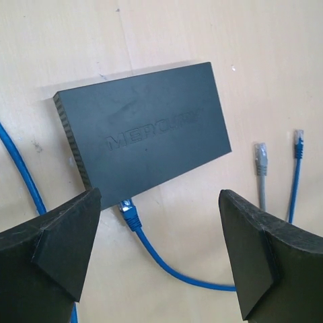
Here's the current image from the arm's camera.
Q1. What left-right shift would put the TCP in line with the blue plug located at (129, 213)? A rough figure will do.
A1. 3 centimeters left

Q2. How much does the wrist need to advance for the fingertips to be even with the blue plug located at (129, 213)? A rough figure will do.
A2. 3 centimeters

